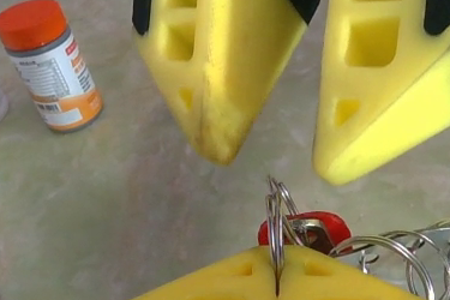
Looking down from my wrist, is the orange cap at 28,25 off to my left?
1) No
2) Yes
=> 2) Yes
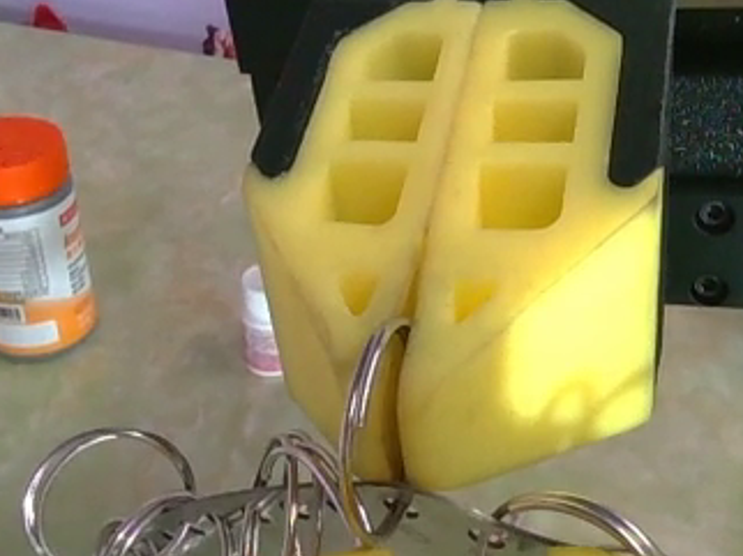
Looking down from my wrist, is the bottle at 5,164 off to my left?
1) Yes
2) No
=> 1) Yes
